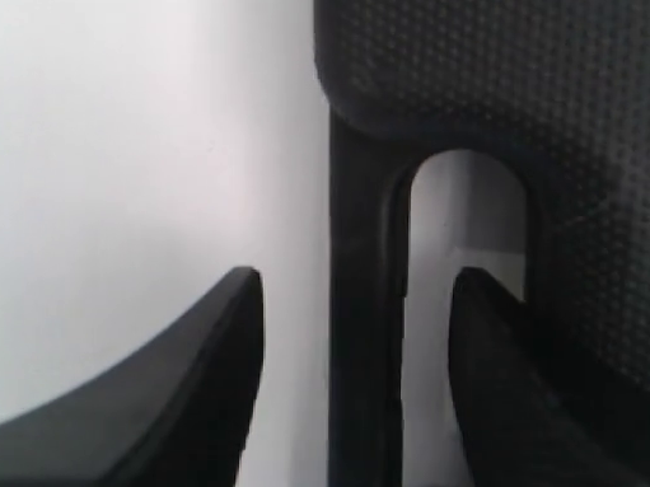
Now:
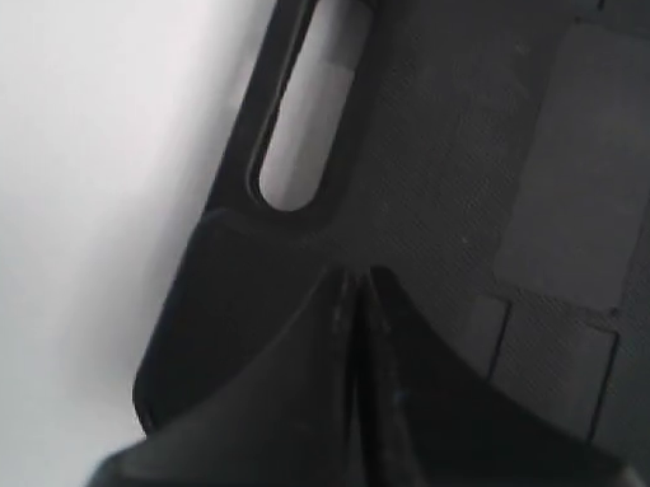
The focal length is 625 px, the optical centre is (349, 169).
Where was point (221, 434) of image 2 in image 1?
on the gripper
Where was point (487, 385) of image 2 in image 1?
on the gripper
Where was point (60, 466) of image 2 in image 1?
out of view
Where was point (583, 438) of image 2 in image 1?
on the gripper
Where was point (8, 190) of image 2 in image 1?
out of view
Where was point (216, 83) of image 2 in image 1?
[295, 326]
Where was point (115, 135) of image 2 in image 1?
hidden
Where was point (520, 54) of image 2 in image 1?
out of view
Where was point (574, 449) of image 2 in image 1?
on the gripper
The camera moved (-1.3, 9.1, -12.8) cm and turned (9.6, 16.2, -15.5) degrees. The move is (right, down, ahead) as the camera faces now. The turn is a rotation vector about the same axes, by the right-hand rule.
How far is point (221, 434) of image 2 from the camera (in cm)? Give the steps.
In image 1: it moves with the camera, so can't triangulate
Estimated depth ~ 6.2 cm
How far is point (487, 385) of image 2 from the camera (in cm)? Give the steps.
In image 1: it moves with the camera, so can't triangulate
Estimated depth ~ 7.7 cm
